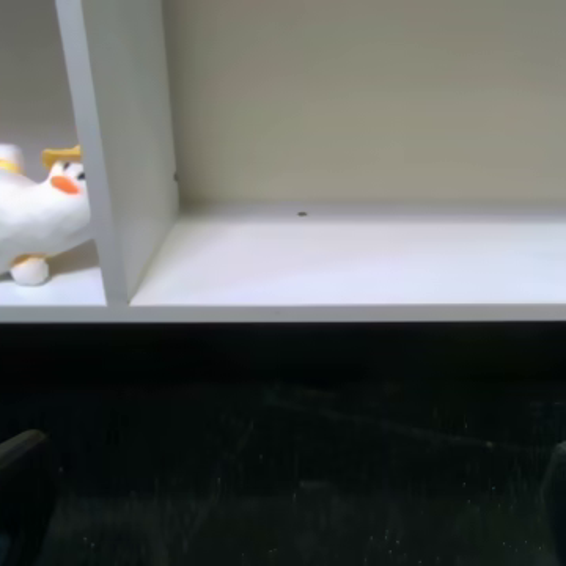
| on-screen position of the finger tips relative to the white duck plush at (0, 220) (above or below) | below |
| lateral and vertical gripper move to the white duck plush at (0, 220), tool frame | left: 18.8 cm, down: 3.9 cm |
